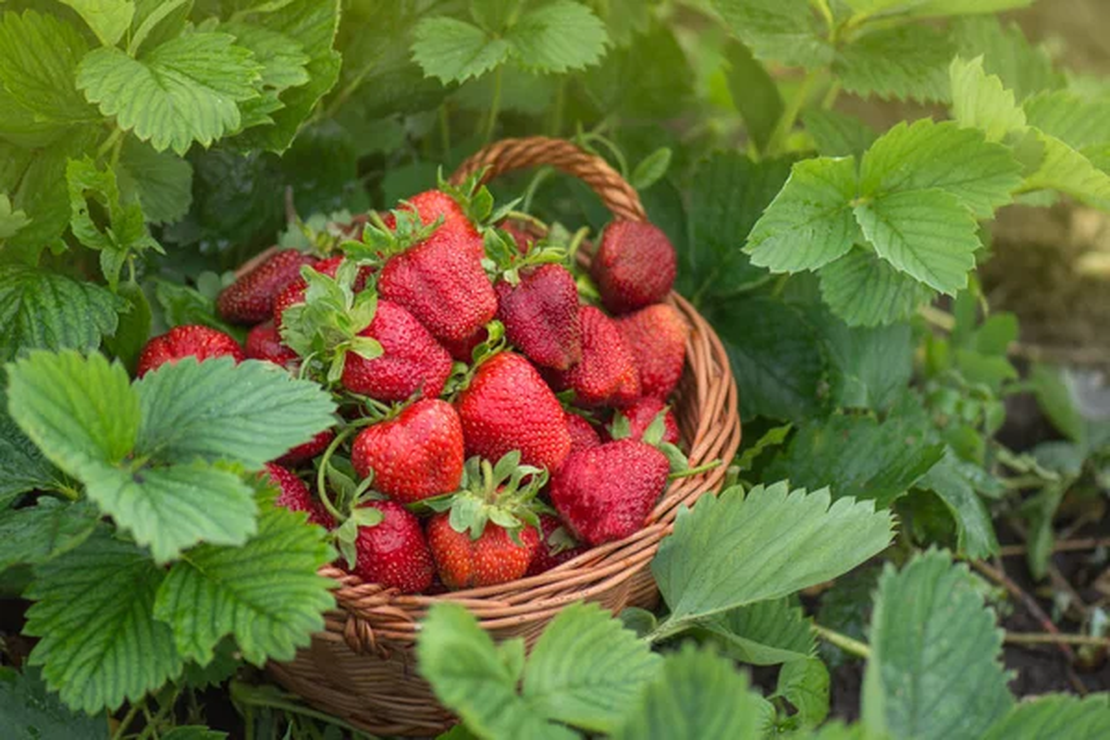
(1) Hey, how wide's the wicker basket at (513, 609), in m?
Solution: 0.193 meters
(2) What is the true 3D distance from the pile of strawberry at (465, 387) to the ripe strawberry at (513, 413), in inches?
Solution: 0.9 inches
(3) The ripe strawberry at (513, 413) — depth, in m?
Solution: 0.657 meters
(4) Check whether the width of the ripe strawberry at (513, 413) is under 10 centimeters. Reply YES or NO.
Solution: YES
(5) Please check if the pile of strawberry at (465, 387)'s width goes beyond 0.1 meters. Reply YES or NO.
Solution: YES
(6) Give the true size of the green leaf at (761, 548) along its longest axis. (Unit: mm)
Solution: 87 millimeters
